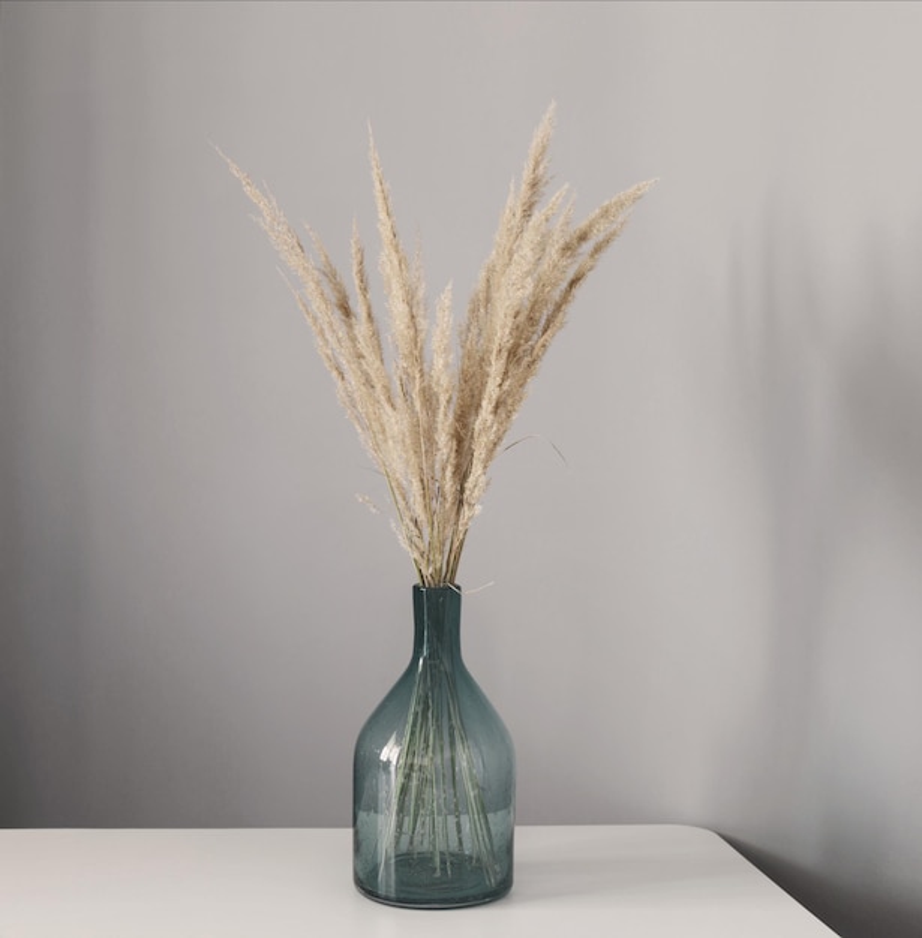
Tip to tip, the teal glass vase at [434, 778] measures about 0.3 m.
From the viewpoint of this photo, the teal glass vase at [434, 778] is 1.6 m away.
Measured from the camera, the vase neck is 1.6 m away.
Comparing the real dimensions of the vase base at [437, 889] and the vase neck, the bigger is the vase base.
